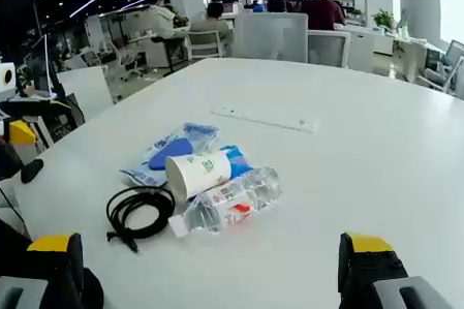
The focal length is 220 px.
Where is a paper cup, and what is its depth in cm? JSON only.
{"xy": [192, 174], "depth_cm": 30.6}
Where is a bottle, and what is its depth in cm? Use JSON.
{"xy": [226, 205], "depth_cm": 29.3}
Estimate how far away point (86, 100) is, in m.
2.027
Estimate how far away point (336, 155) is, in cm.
40.8
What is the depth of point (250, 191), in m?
0.314
